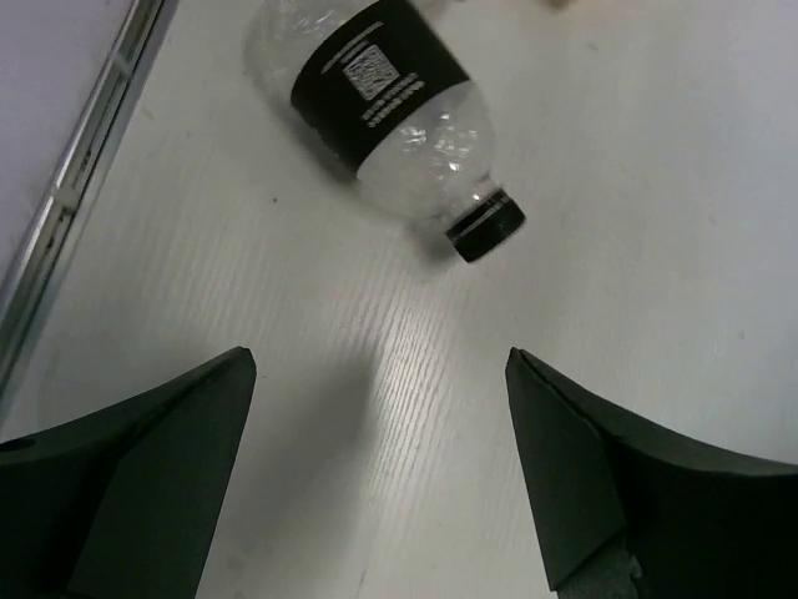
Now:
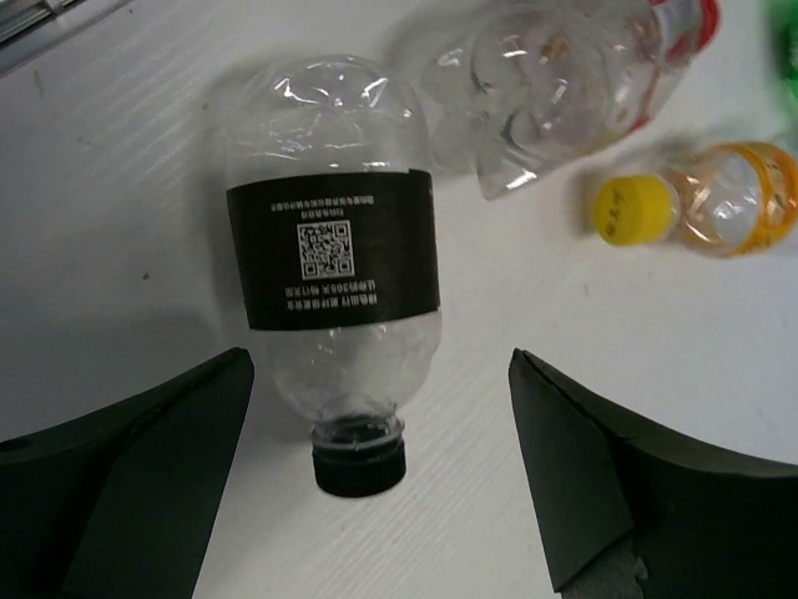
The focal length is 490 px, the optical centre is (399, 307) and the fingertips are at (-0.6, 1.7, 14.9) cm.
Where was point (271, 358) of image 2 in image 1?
[381, 179]
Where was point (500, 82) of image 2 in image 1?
out of view
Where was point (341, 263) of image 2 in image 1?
[386, 74]
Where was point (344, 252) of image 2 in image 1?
[384, 65]
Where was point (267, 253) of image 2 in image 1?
[337, 103]
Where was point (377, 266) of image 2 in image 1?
[409, 62]
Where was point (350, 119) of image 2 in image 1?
out of view
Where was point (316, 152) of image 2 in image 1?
[328, 19]
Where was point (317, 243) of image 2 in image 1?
[364, 72]
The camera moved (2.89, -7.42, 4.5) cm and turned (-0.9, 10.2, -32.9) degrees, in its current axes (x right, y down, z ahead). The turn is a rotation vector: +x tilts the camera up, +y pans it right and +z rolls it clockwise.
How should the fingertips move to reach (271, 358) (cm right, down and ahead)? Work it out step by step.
In image 1: (381, 179)
Lens distortion: small
With the camera's turn undone = (381, 179) rotated by (0.9, -10.2, 32.9) degrees = (373, 156)
Parallax in y = 156 - 358 = -202 px
Pixels from centre = 156 - 307 = -151 px
Depth = (focal length * move down - pixels from centre * move ahead) / parallax = (490 * (-7.42) - (-151) * 4.5) / (-202) = (-3635.8 - (-679.5)) / (-202) = -2956.3 / (-202) = 14.6 cm
Right of the camera = (x - centre x) * depth / focal length = (271 - 399) * 14.6 / 490 = -3.8 cm
Down from the camera = (y - centre y) * depth / focal length = (358 - 307) * 14.6 / 490 = 1.5 cm
From the fingertips = (right, down, depth) - fingertips = (-3.8, 1.5, 14.6) - (-0.6, 1.7, 14.9) = (-3.2, -0.2, -0.3) cm
Would closing now pinch that exact spot? maybe
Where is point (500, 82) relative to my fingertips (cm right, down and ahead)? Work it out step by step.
In image 1: out of view, so can't triangulate
Depth by eye: about 14.9 cm
Right of the camera = (x - centre x) * depth / focal length = (500 - 399) * 14.9 / 490 = 3.1 cm
Down from the camera = (y - centre y) * depth / focal length = (82 - 307) * 14.9 / 490 = -6.8 cm
From the fingertips = (right, down, depth) - fingertips = (3.1, -6.8, 14.9) - (-0.6, 1.7, 14.9) = (3.7, -8.5, 0.0) cm
Would closing now pinch that exact spot? no
